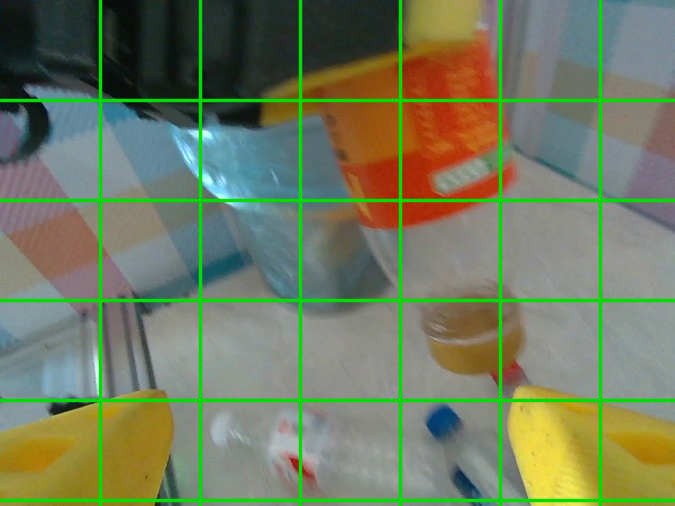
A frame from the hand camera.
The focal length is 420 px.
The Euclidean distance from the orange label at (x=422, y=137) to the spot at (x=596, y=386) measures 44 centimetres.
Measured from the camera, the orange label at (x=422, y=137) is 12 centimetres away.
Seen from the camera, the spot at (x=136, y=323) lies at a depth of 60 centimetres.
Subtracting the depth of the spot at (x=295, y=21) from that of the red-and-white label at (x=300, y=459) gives 27 centimetres.
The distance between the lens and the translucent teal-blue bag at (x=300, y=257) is 46 centimetres.
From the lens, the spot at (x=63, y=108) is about 47 centimetres away.
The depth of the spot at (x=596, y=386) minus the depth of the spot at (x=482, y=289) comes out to 28 centimetres.
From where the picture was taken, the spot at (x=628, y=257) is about 55 centimetres away.
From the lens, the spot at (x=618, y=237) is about 58 centimetres away.
